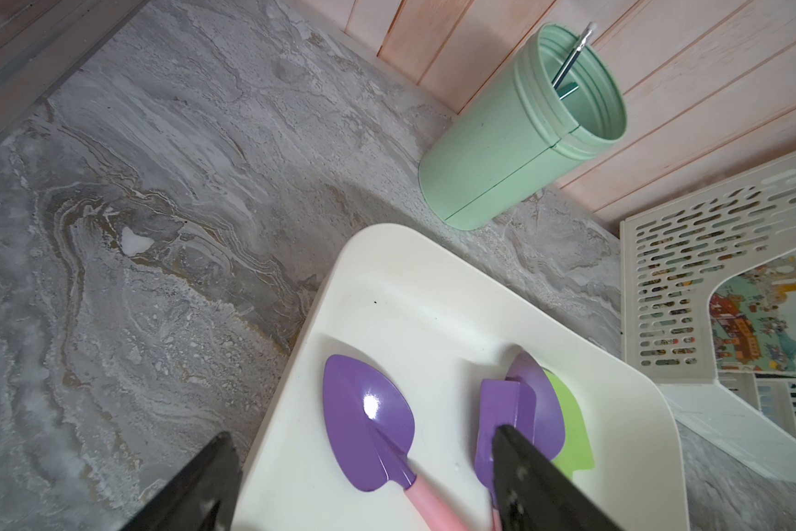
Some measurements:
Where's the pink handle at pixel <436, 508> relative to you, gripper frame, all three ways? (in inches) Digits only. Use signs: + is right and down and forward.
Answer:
(+2.2, +7.0, +2.8)
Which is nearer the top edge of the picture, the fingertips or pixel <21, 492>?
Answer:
the fingertips
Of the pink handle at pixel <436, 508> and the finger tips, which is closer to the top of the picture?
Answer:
the finger tips
